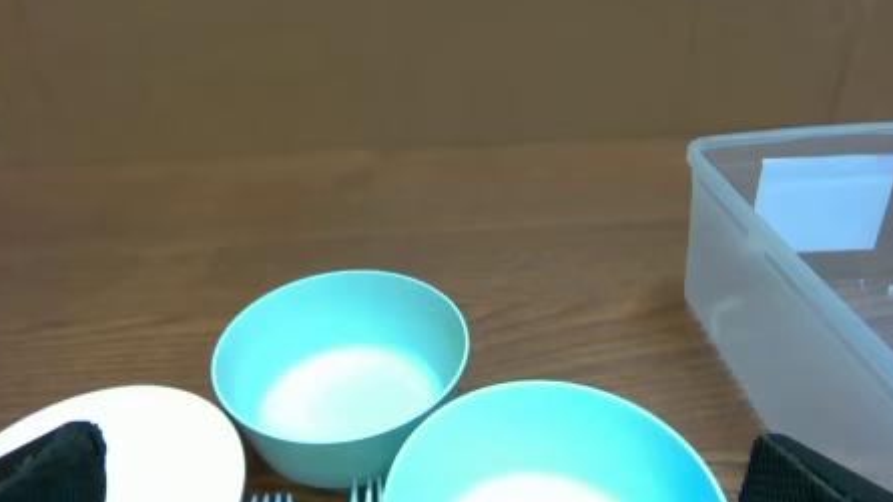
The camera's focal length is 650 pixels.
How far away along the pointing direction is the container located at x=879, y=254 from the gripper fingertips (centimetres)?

27.6 cm

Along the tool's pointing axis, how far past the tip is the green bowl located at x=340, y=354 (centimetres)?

22.2 cm

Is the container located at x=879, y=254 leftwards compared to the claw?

no

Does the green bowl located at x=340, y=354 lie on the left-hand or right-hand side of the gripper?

left

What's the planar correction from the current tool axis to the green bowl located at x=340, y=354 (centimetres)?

4.9 cm to the left and 15.1 cm down

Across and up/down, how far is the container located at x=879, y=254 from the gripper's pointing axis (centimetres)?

27.4 cm to the right and 11.7 cm down

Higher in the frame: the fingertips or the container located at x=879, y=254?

the container located at x=879, y=254

